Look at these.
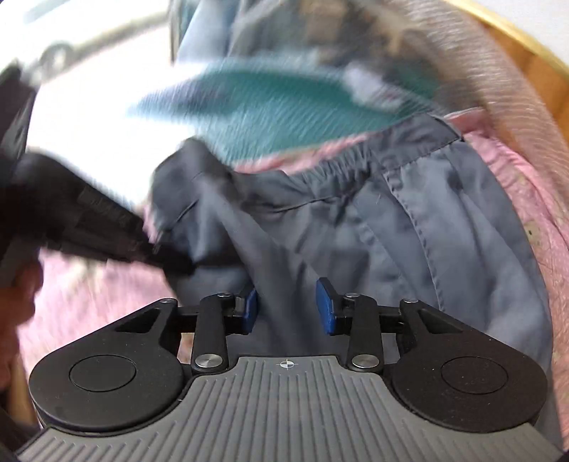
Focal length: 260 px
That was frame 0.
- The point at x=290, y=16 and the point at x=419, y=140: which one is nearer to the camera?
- The point at x=419, y=140
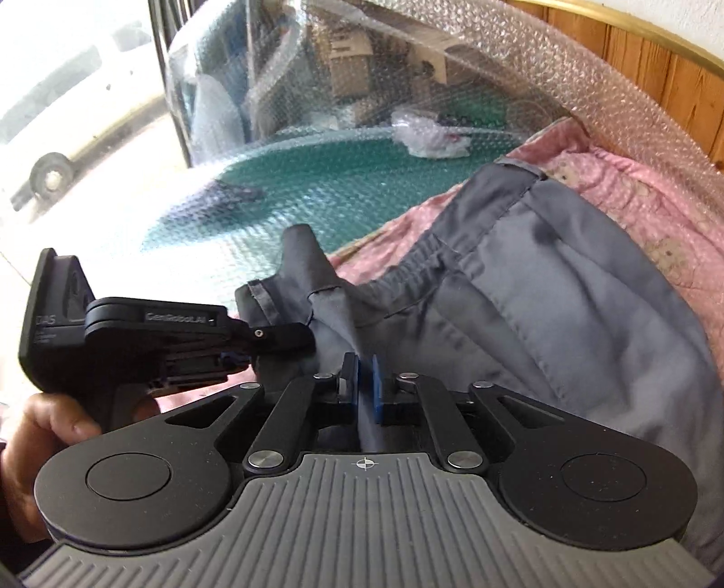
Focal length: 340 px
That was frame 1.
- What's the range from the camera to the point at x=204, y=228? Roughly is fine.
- 415 mm
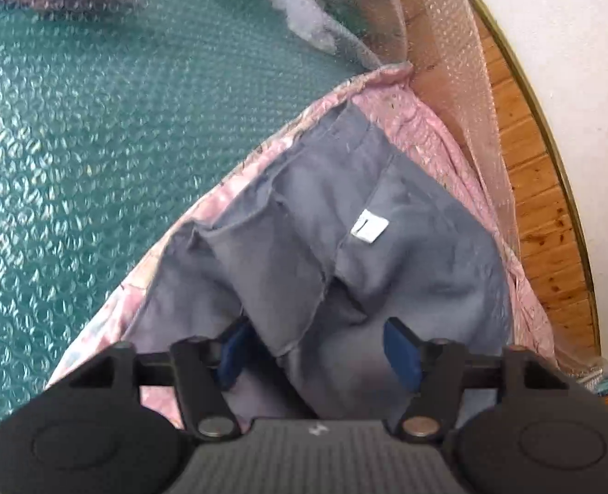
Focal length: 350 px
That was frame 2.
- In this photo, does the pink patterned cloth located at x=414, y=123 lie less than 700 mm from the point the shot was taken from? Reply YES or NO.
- YES
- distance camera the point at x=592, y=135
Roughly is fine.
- 482 mm
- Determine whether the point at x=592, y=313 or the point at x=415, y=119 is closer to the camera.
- The point at x=415, y=119
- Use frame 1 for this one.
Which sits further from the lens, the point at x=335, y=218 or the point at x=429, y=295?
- The point at x=335, y=218
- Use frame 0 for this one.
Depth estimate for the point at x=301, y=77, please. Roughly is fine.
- 414 mm
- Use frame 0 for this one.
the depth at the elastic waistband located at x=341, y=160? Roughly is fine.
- 287 mm
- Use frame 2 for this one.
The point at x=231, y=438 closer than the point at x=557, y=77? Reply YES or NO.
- YES
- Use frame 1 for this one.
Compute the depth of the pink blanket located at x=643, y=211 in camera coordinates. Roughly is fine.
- 307 mm
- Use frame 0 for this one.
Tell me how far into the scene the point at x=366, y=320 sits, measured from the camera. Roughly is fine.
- 80 mm
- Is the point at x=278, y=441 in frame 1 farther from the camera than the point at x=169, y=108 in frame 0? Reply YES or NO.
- NO
